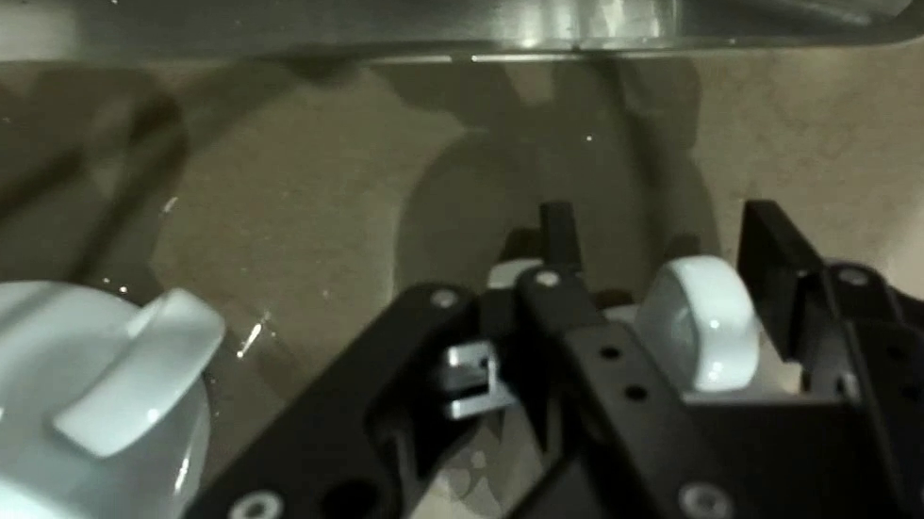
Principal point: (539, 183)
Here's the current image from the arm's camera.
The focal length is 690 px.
Input: What are the coordinates, in centimetres, of the handle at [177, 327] in a camera-centered frame with axes x right, y down, z forward?
Output: [-6.9, 2.8, 13.2]
Input: Give three numbers, x, y, z, in centimetres: the position of the mug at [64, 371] relative to the camera, with axes x right, y down, z forward.
Output: [-9.7, 3.9, 14.2]
